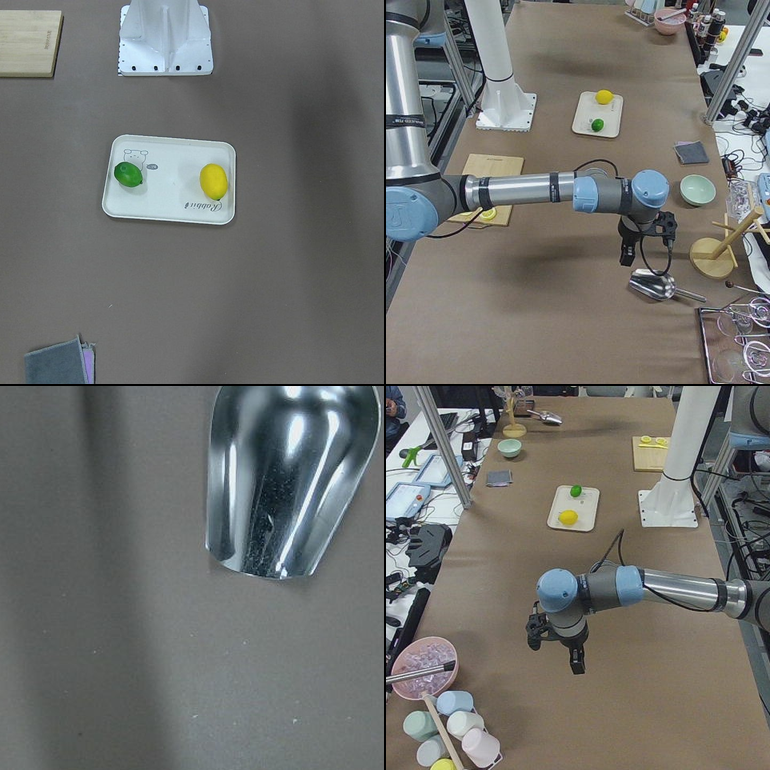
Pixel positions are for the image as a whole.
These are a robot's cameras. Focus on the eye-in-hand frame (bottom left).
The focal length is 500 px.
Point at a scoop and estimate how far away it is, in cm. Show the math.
Pixel: (291, 466)
Opposite edges: (212, 415), (376, 443)
Size in pixels = √((376 - 212)² + (443 - 415)²) = 166 px
Real size ≈ 10.0 cm
Depth = focal length × real size / size in pixels = 500 × 10.0 / 166 = 30.1 cm
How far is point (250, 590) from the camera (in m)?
0.336
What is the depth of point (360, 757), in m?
0.343
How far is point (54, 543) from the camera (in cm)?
33.5
